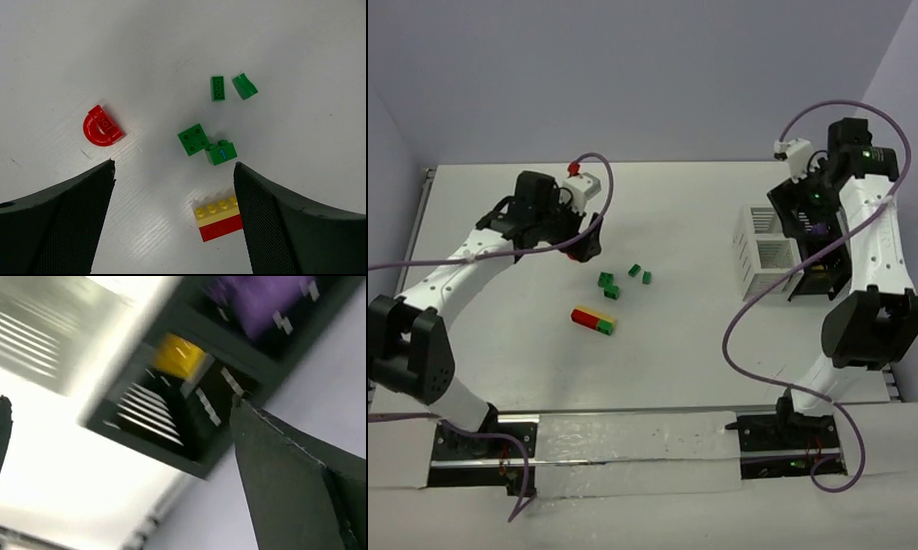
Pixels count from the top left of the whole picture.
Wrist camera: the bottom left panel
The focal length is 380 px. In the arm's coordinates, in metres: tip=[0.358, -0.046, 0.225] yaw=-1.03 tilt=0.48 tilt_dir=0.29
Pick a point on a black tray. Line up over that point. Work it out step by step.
Black tray: at (189, 462)
Where the gripper would land: (107, 333)
Error right in the image ~ 0.055 m
Error up in the image ~ -0.099 m
Image right, in the arm's axes = (cos(yaw), sin(yaw)) = (cos(-1.03), sin(-1.03)) = (0.515, -0.857)
Image up, in the arm's axes = (-sin(yaw), cos(yaw)) = (0.857, 0.515)
Move = error right * image right + error up * image up = 0.055 * (0.515, -0.857) + (-0.099) * (0.857, 0.515) = (-0.057, -0.098) m
New position = tip + move = (0.358, -0.046) + (-0.057, -0.098) = (0.301, -0.144) m
Length of the move = sqrt((-0.057)**2 + (-0.098)**2) = 0.113 m
Already lined up (within 0.02 m)? 0.113 >= 0.02, so no
